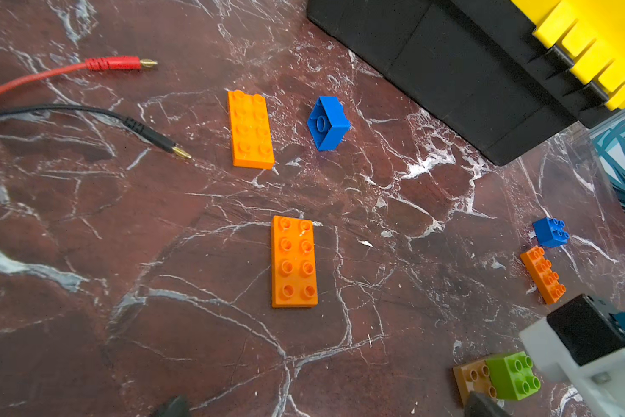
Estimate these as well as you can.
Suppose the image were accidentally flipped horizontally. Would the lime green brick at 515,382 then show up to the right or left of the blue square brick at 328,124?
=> left
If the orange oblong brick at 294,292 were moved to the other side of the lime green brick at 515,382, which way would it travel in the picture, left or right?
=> right
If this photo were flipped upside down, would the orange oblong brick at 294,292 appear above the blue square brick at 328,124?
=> yes
